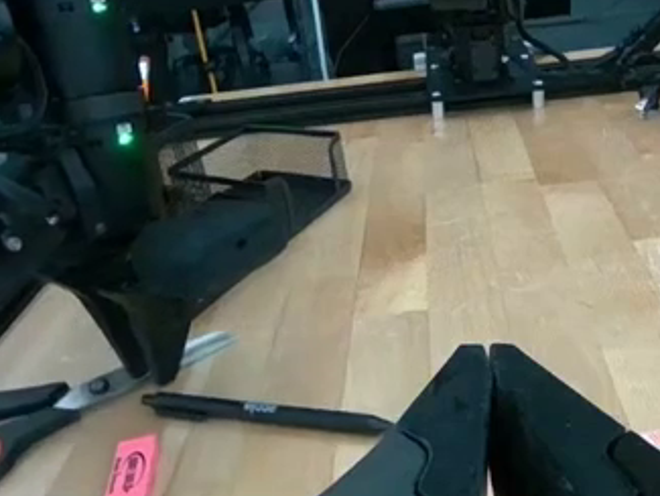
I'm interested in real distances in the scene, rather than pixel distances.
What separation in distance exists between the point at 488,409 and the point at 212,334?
1.170 feet

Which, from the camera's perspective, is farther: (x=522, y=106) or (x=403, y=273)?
(x=522, y=106)

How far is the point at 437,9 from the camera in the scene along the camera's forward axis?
639mm

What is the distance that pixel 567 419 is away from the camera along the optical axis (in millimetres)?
74

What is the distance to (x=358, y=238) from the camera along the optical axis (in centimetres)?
49.5

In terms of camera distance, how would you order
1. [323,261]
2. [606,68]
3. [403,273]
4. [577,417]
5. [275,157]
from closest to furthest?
[577,417] → [403,273] → [323,261] → [275,157] → [606,68]

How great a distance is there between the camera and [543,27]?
0.98m

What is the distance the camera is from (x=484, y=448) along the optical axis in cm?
7.0

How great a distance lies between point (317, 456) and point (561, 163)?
352 mm

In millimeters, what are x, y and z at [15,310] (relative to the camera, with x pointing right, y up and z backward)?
(-218, -44, -486)

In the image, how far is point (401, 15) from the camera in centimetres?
99.4

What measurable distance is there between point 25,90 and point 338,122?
0.46 m

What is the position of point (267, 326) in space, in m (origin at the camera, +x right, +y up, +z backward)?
(-0.038, -0.049, -0.419)

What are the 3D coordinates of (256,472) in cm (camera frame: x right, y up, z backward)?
(-3.4, -10.7, -31.5)

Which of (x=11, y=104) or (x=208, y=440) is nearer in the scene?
(x=11, y=104)

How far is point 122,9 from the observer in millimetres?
320

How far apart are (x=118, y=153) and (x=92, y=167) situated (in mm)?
13

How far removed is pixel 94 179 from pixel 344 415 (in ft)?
0.53

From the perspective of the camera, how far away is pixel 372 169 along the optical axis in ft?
1.99

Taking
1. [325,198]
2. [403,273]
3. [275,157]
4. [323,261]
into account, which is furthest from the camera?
[275,157]

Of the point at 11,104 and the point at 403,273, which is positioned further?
the point at 403,273

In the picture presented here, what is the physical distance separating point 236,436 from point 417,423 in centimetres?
28.2

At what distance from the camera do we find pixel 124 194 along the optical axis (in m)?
0.32
